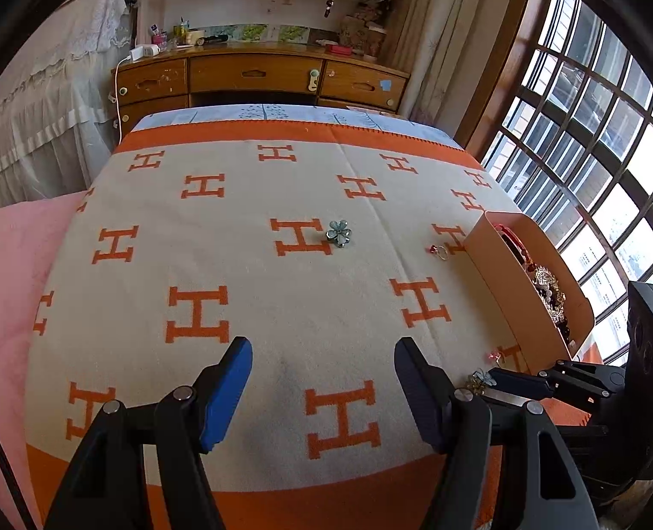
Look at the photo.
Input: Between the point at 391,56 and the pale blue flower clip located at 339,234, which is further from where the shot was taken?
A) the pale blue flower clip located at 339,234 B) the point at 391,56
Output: B
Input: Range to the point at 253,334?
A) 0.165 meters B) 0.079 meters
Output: A
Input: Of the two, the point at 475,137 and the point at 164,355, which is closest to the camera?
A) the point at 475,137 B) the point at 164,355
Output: B
